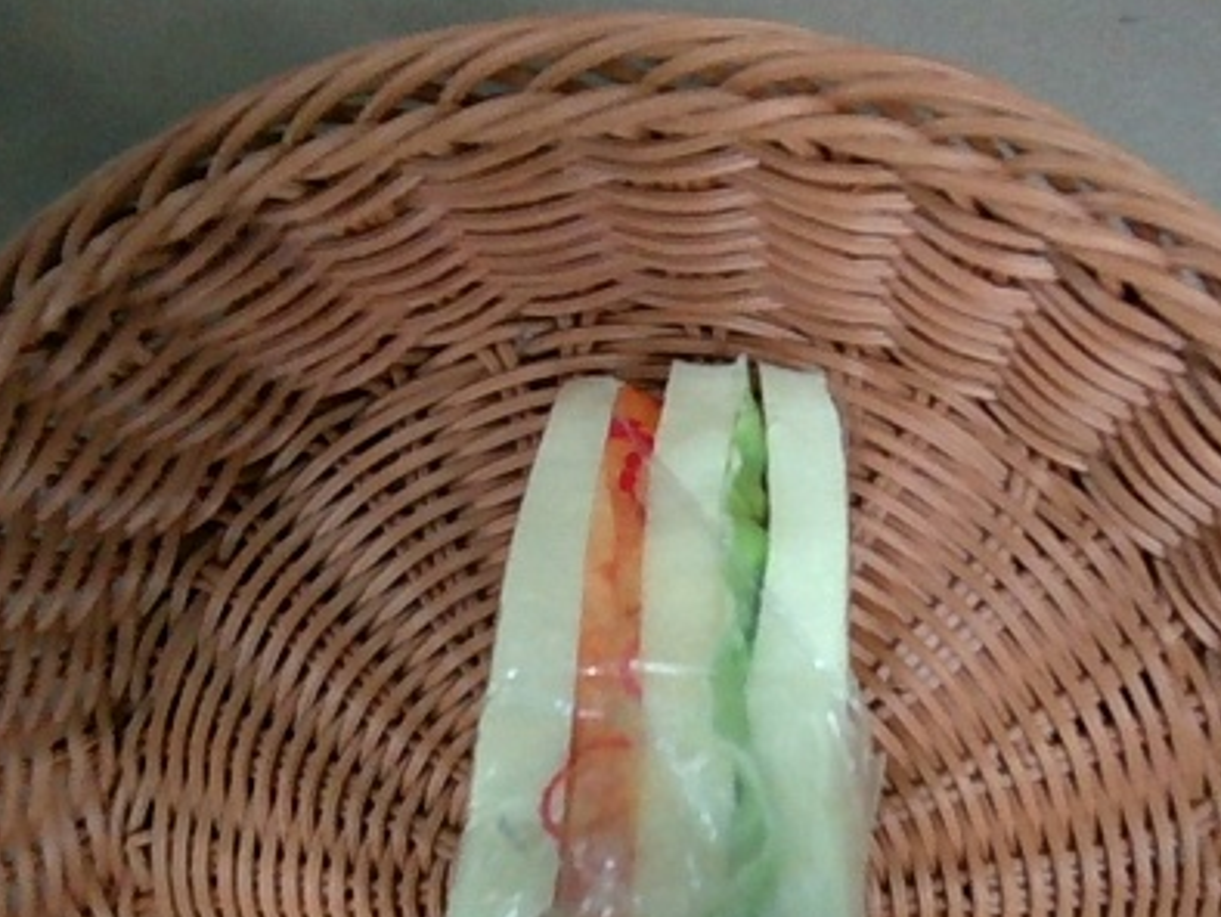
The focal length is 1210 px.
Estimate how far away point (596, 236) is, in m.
0.188
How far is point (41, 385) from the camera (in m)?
0.184
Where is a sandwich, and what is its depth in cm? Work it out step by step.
Pixel: (655, 899)
Endpoints: (465, 829), (862, 897)
Size in pixels = √((862 - 465)² + (897 - 829)²) = 403 px
Actual size ≈ 5.2 cm
Distance = focal length × actual size / size in pixels = 1210 × 5.2 / 403 = 15.6 cm
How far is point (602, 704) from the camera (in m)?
0.162
